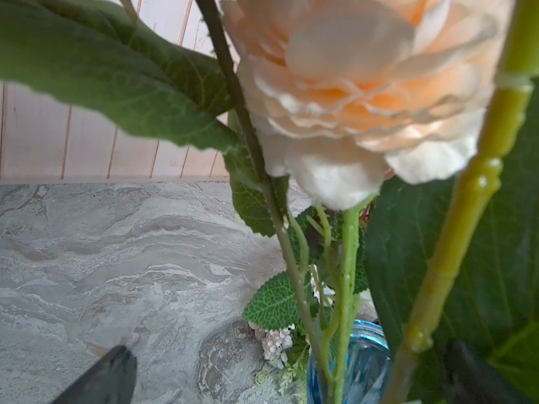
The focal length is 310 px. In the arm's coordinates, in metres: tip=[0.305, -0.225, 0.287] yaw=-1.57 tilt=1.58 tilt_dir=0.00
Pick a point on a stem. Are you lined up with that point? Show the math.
Stem: at (340, 383)
Where the gripper would land, going straight down: (283, 360)
Gap right in the image ~ 0.049 m
Gap up in the image ~ 0.032 m (measured in the arm's xy plane; from this camera angle, the point appears below the landing spot)
Image right, in the arm's axes = (cos(yaw), sin(yaw)) = (cos(-1.57), sin(-1.57)) = (0.001, -1.000)
Image up, in the arm's axes = (-sin(yaw), cos(yaw)) = (1.000, 0.001)
Move = gap right * image right + gap up * image up = 0.049 * (0.001, -1.000) + 0.032 * (1.000, 0.001) = (0.032, -0.049) m
Goal = tip + move = (0.305, -0.225) + (0.032, -0.049) = (0.337, -0.274) m
Length of the move = sqrt(0.032**2 + (-0.049)**2) = 0.059 m
Lined up (within 0.02 m)? 0.059 >= 0.02, so no
